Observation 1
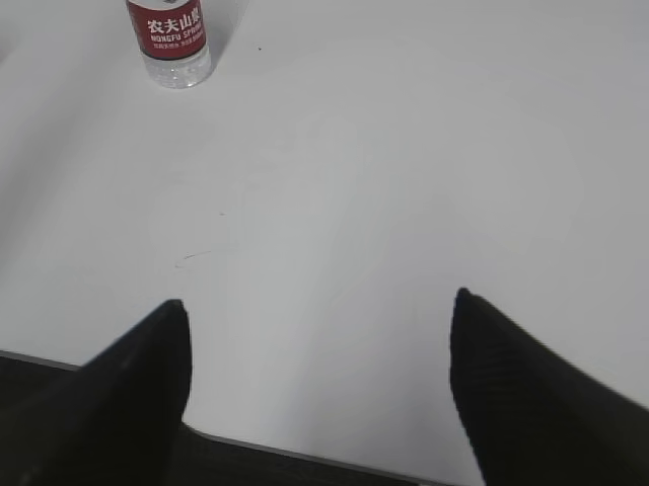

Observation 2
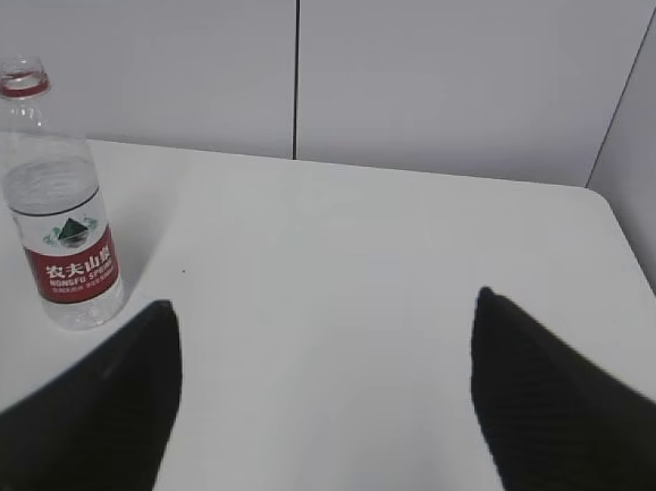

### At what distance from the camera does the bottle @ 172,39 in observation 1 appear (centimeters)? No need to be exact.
roughly 46 cm

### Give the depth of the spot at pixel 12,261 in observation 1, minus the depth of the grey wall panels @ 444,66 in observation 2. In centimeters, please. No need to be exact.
-26 cm

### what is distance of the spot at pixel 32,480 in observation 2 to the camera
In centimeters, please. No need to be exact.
roughly 7 cm

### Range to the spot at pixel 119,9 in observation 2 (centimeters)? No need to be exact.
roughly 62 cm

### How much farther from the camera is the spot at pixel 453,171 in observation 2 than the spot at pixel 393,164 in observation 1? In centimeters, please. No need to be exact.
29 cm

